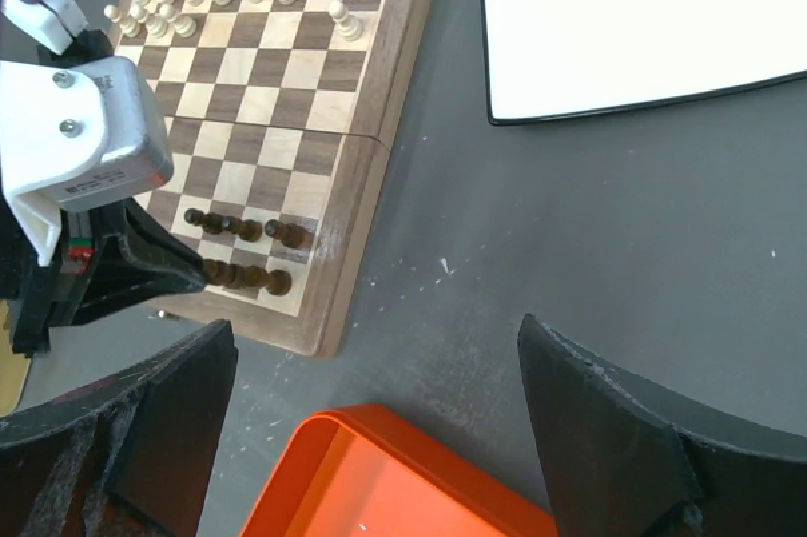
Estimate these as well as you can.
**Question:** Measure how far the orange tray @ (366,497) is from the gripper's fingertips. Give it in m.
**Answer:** 0.205 m.

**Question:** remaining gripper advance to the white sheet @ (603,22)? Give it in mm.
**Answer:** 218 mm.

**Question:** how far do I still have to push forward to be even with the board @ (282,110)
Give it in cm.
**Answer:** 23.4 cm.

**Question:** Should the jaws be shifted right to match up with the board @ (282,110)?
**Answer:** No.

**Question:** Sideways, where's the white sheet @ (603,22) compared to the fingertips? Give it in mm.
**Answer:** 127 mm to the right.

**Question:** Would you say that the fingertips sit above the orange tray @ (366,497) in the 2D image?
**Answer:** Yes.

